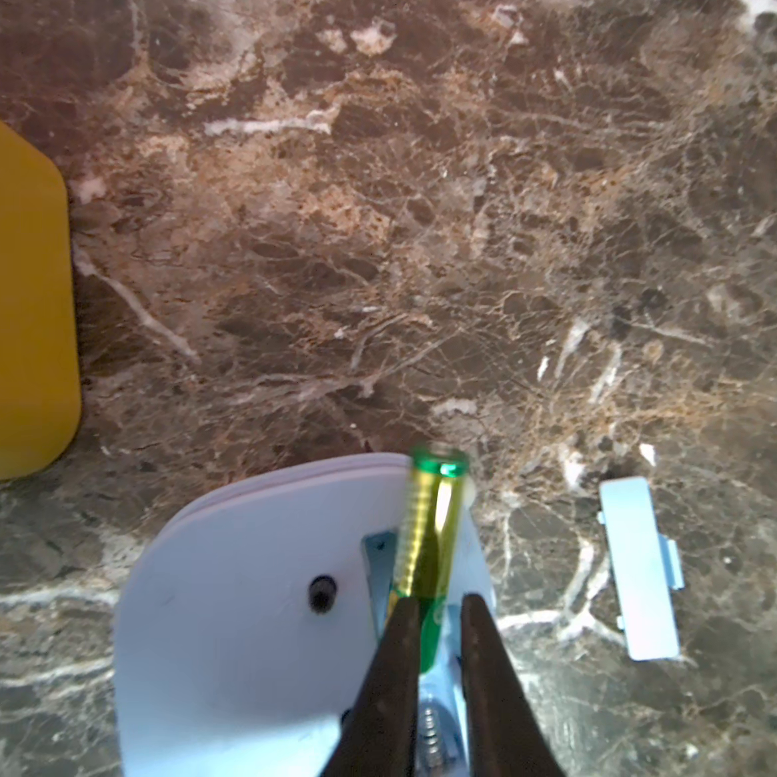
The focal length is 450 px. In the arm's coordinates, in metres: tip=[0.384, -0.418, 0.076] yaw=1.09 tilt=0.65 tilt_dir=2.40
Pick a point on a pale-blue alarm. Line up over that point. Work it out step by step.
Pale-blue alarm: at (236, 600)
Spot straight below the gripper: (432, 611)
Error right in the picture ≈ -0.043 m
Error up in the picture ≈ 0.001 m
Picture right, in the arm's axes = (cos(yaw), sin(yaw)) = (cos(1.09), sin(1.09)) = (0.462, 0.887)
Picture up, in the arm's axes = (-sin(yaw), cos(yaw)) = (-0.887, 0.462)
Move = error right × picture right + error up × picture up = -0.043 × (0.462, 0.887) + 0.001 × (-0.887, 0.462) = (-0.021, -0.038) m
Goal = tip + move = (0.384, -0.418) + (-0.021, -0.038) = (0.363, -0.456) m
Length of the move = √((-0.021)² + (-0.038)²) = 0.043 m
Lined up before moving (within 0.02 m)? 0.043 ≥ 0.02, so no
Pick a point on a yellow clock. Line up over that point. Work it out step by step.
Yellow clock: at (9, 289)
Spot straight below the gripper: (432, 611)
Error right in the picture ≈ -0.105 m
Error up in the picture ≈ 0.070 m
Picture right, in the arm's axes = (cos(yaw), sin(yaw)) = (cos(1.09), sin(1.09)) = (0.462, 0.887)
Picture up, in the arm's axes = (-sin(yaw), cos(yaw)) = (-0.887, 0.462)
Move = error right × picture right + error up × picture up = -0.105 × (0.462, 0.887) + 0.070 × (-0.887, 0.462) = (-0.111, -0.061) m
Goal = tip + move = (0.384, -0.418) + (-0.111, -0.061) = (0.273, -0.479) m
Length of the move = √((-0.111)² + (-0.061)²) = 0.127 m
Lined up before moving (within 0.02 m)? 0.127 ≥ 0.02, so no
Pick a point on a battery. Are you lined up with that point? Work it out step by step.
Battery: at (426, 531)
Spot straight below the gripper: (432, 611)
Error right in the picture ≈ -0.002 m
Error up in the picture ≈ 0.017 m
Picture right, in the arm's axes = (cos(yaw), sin(yaw)) = (cos(1.09), sin(1.09)) = (0.462, 0.887)
Picture up, in the arm's axes = (-sin(yaw), cos(yaw)) = (-0.887, 0.462)
Move = error right × picture right + error up × picture up = -0.002 × (0.462, 0.887) + 0.017 × (-0.887, 0.462) = (-0.016, 0.006) m
Goal = tip + move = (0.384, -0.418) + (-0.016, 0.006) = (0.368, -0.412) m
Length of the move = √((-0.016)² + 0.006²) = 0.017 m
Lined up (within 0.02 m)? 0.017 < 0.02, so yes
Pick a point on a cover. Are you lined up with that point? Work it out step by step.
Cover: at (639, 567)
Spot straight below the gripper: (432, 611)
Error right in the picture ≈ 0.083 m
Error up in the picture ≈ -0.006 m (as if seen from straight overhead; perspective puts the point's pixel above the landing spot)
Picture right, in the arm's axes = (cos(yaw), sin(yaw)) = (cos(1.09), sin(1.09)) = (0.462, 0.887)
Picture up, in the arm's axes = (-sin(yaw), cos(yaw)) = (-0.887, 0.462)
Move = error right × picture right + error up × picture up = 0.083 × (0.462, 0.887) + (-0.006) × (-0.887, 0.462) = (0.044, 0.071) m
Goal = tip + move = (0.384, -0.418) + (0.044, 0.071) = (0.428, -0.347) m
Length of the move = √(0.044² + 0.071²) = 0.084 m
Lined up (within 0.02 m)? 0.084 ≥ 0.02, so no
